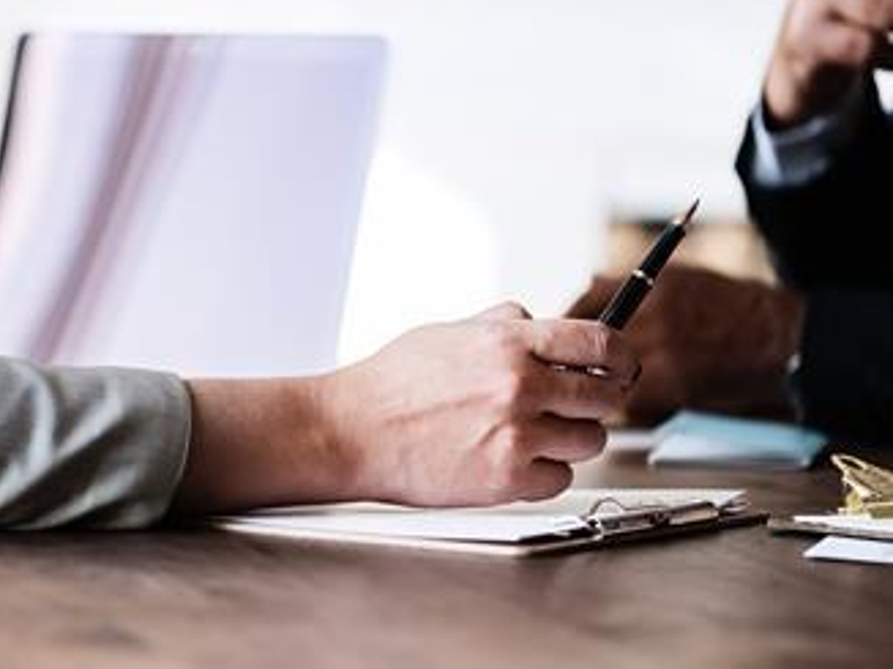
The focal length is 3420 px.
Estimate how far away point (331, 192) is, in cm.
175.1
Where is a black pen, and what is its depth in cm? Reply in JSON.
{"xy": [645, 271], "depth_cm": 152.9}
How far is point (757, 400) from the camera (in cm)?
205.1
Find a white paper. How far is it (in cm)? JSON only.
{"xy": [473, 517], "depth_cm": 148.8}
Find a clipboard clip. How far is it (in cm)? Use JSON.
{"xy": [648, 514], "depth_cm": 148.9}
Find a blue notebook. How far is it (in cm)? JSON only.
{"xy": [735, 443], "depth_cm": 183.9}
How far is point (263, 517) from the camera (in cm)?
148.3
